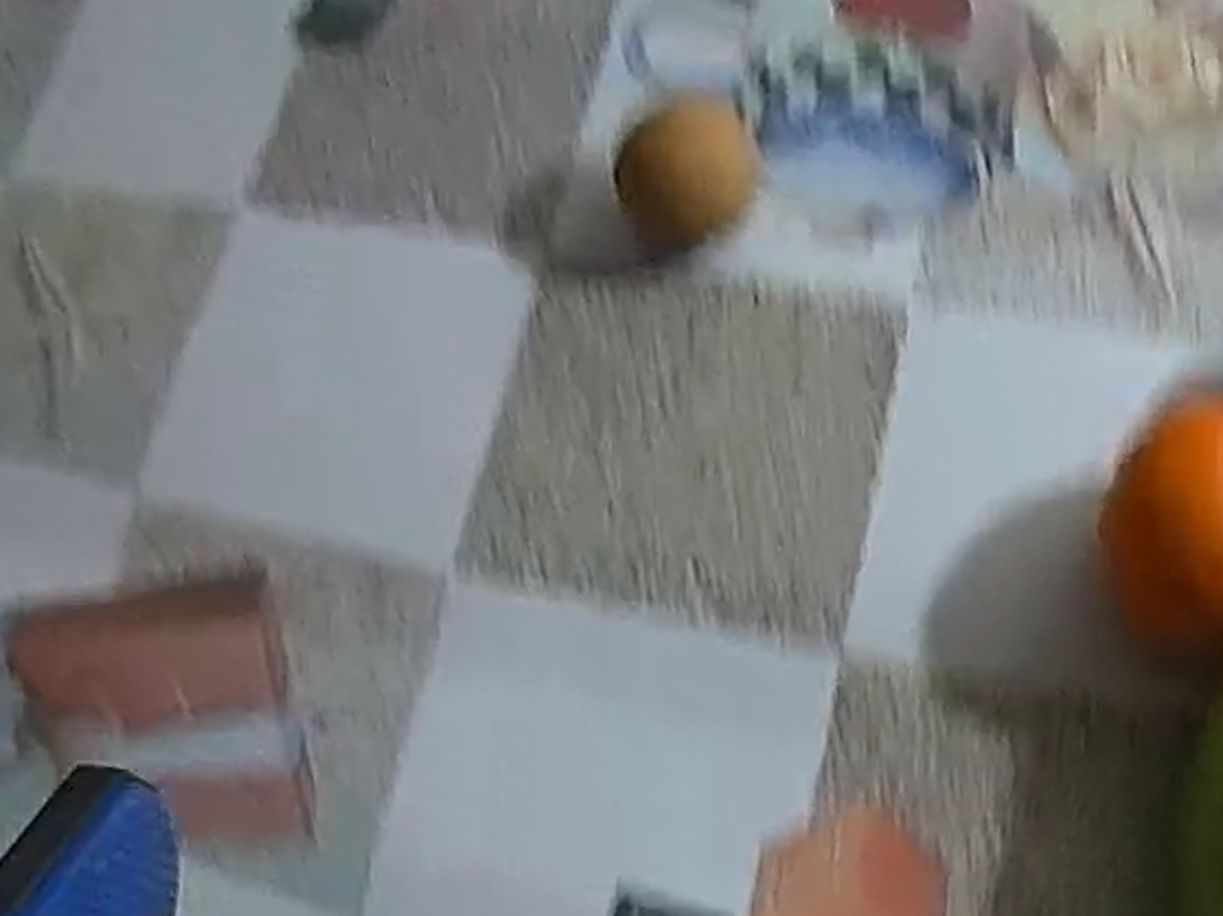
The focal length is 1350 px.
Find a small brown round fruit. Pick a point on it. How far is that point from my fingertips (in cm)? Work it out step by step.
Where the fingertips would meet: pixel (718, 735), depth ~ 13.1 cm
Small brown round fruit: pixel (684, 165), depth ~ 22.5 cm
Forward = object depth - fingertip depth = 22.5 - 13.1 = 9.4 cm
Right of the fingertips ~ -0.6 cm
Down from the fingertips ~ -7.2 cm
Distance = sqrt(forward**2 + right**2 + down**2) = sqrt(9.4**2 + (-0.6)**2 + (-7.2)**2) = 11.9 cm
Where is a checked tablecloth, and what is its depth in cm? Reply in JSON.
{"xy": [351, 375], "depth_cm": 24.2}
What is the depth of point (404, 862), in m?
0.207
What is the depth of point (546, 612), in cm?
22.0
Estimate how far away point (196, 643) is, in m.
0.226
